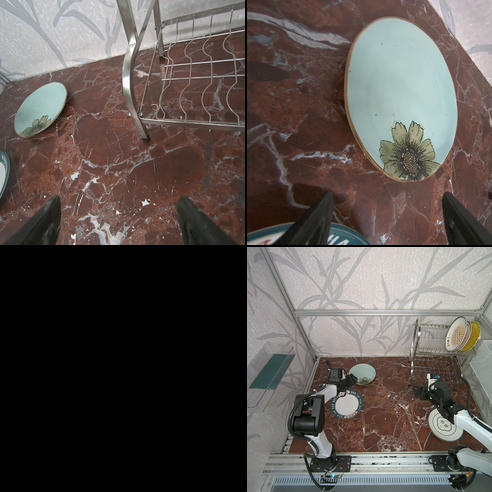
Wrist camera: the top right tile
gripper line to the pale green flower plate located at x=402, y=89, vertical (wrist cam)	Up 1.6 in.
the pale green flower plate located at x=402, y=89 offset left or right	Right 0.8 in.
the pale green flower plate located at x=402, y=89 distance to camera	7.4 in.
